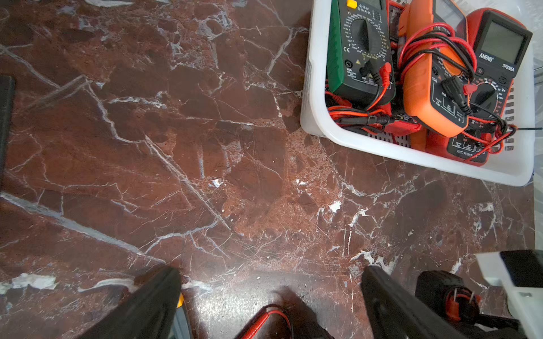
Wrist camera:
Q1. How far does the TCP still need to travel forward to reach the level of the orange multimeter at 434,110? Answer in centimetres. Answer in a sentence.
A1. The along-axis distance from the fingertips to the orange multimeter at 434,110 works out to 13.7 cm.

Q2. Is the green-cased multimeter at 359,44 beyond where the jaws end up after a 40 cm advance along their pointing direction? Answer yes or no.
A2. no

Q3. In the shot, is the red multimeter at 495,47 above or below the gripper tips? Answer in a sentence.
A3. The red multimeter at 495,47 appears above the gripper tips in the shot.

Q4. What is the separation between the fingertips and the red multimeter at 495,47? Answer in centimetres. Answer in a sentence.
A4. The gap from the gripper tips to the red multimeter at 495,47 is around 38.6 cm.

